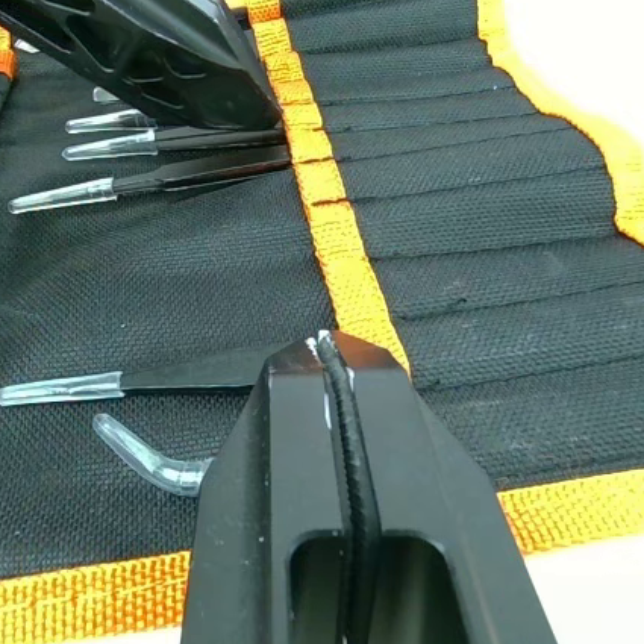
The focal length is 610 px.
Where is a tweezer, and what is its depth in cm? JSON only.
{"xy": [237, 165], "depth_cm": 14.9}
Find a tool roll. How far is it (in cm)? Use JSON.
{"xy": [459, 220], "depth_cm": 12.9}
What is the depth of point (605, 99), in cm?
15.5
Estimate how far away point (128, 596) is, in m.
0.086
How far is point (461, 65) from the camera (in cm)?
17.6
